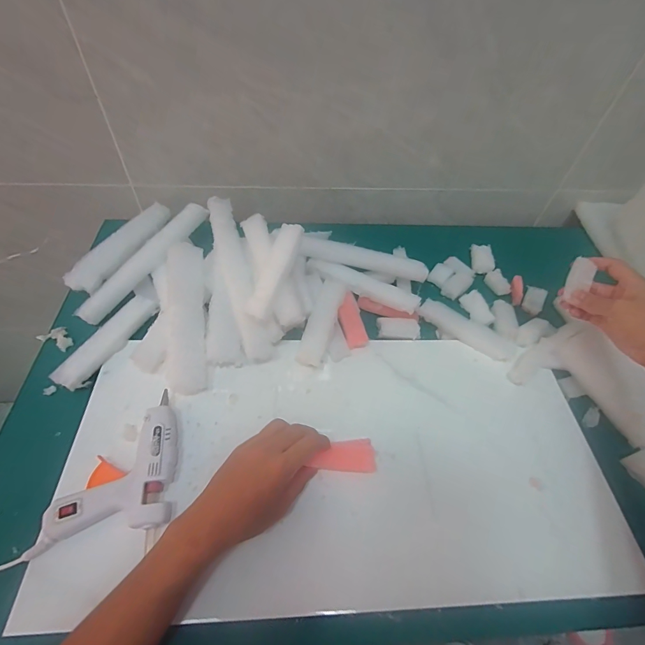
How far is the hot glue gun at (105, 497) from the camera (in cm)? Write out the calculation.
Endpoints: (172, 408), (20, 560)
Physical size ≈ 21.7 cm
Apparent size = √((172 - 20)² + (560 - 408)²) = 215 px
Focal length ≈ 360 px
Distance = focal length · physical size / apparent size = 360 · 21.7 / 215 = 36.3 cm
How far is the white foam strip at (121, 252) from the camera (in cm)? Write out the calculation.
Endpoints: (72, 290), (161, 204)
Physical size ≈ 19.5 cm
Apparent size = √((161 - 72)² + (290 - 204)²) = 124 px
Distance = focal length · physical size / apparent size = 360 · 19.5 / 124 = 56.6 cm
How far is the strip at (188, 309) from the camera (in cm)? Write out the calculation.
Endpoints: (186, 242), (185, 395)
Physical size ≈ 19.5 cm
Apparent size = √((186 - 185)² + (395 - 242)²) = 153 px
Distance = focal length · physical size / apparent size = 360 · 19.5 / 153 = 45.9 cm
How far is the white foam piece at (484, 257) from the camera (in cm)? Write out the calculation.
Endpoints: (482, 244), (482, 274)
Physical size ≈ 5.1 cm
Apparent size = 274 - 244 = 30 px
Distance = focal length · physical size / apparent size = 360 · 5.1 / 30 = 61.2 cm
